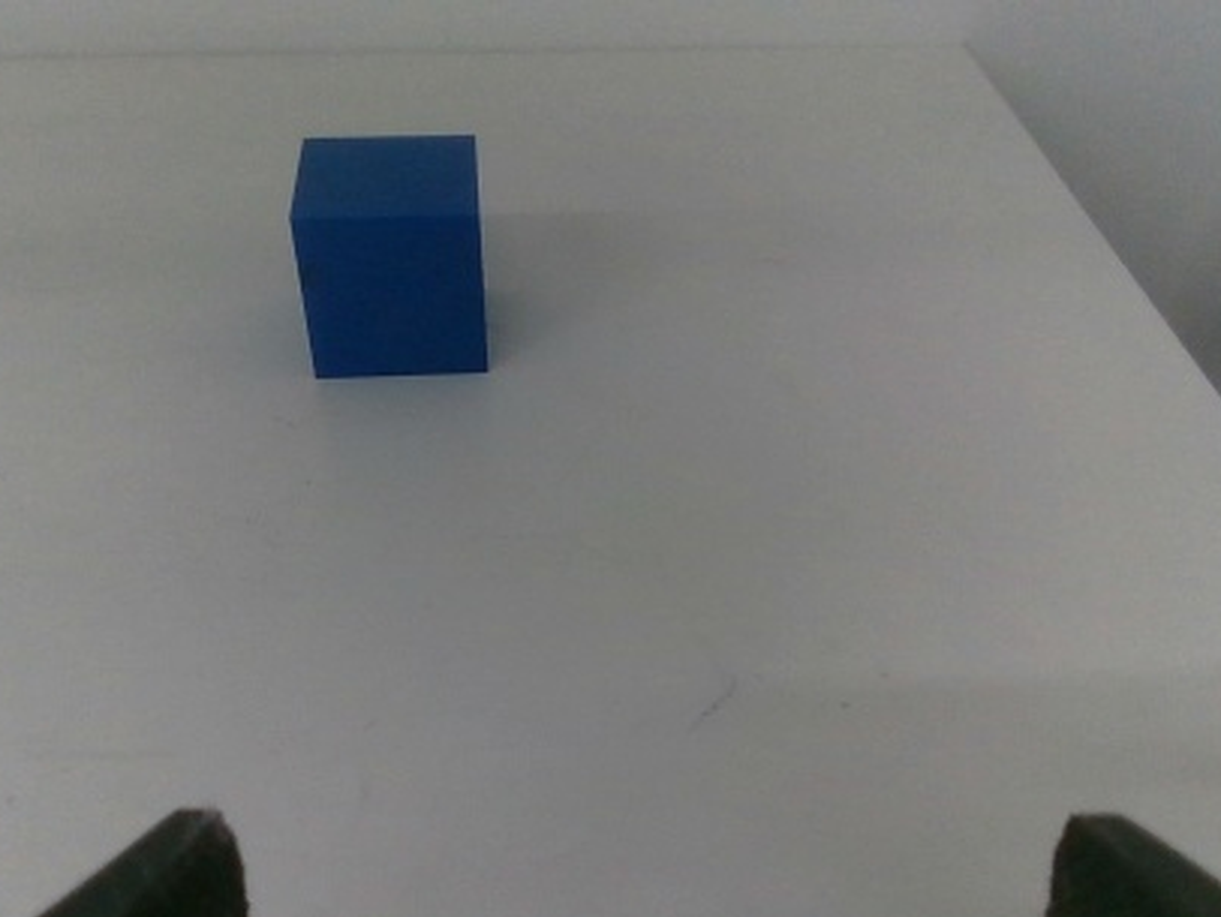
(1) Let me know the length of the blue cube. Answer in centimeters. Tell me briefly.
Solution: Estimated 7.1 cm.
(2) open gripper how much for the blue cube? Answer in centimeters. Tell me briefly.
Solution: About 5.0 cm, judging by the image.
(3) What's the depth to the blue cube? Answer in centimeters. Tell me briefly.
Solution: Depth: 37.0 cm.
